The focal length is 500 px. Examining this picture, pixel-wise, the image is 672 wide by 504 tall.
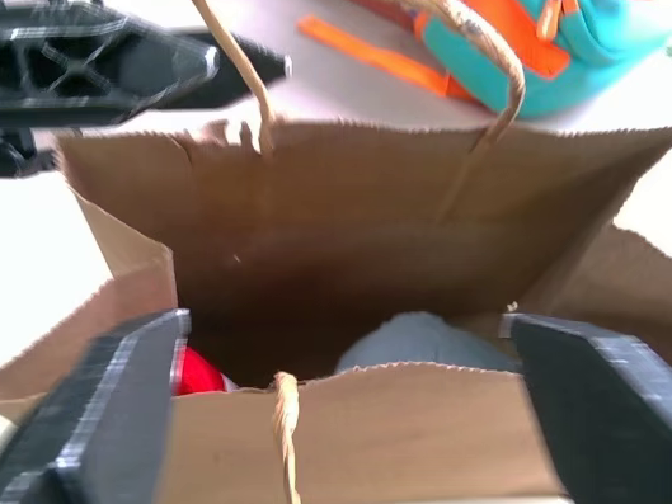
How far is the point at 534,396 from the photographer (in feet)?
0.307

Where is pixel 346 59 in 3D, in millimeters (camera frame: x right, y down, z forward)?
(9, -180, 477)

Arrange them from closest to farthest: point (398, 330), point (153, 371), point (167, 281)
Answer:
point (153, 371), point (167, 281), point (398, 330)

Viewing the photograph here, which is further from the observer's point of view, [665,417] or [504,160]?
[504,160]

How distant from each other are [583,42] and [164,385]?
1.357ft

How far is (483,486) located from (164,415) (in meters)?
0.183

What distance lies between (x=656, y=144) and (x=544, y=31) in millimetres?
216

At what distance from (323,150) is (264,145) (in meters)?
0.022

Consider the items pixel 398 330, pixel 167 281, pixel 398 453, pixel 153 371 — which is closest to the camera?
pixel 153 371

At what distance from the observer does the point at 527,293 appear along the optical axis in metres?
0.266

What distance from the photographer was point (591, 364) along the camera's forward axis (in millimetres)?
77

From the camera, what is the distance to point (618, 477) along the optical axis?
7.0 cm

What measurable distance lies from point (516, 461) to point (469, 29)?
14.7cm

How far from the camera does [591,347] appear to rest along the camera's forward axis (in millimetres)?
78

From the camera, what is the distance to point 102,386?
2.53 inches

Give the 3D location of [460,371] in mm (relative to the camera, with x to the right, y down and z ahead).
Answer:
(31, 30, 125)

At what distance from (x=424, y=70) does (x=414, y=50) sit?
0.125ft

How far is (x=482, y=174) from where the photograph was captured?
0.672 ft

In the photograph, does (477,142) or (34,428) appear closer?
(34,428)

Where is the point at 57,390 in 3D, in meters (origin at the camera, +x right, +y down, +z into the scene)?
(-0.037, 0.018, 0.063)

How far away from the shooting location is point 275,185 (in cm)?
18.8

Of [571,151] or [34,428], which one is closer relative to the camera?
[34,428]

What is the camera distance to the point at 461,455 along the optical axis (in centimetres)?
17.4
